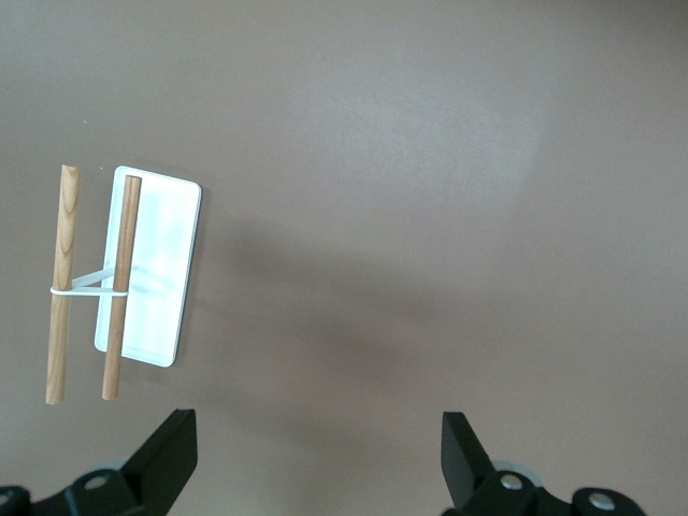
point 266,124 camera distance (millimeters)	478
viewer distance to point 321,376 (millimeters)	528
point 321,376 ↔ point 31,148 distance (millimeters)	455
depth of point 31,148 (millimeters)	506
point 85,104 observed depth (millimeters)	491
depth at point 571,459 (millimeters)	522
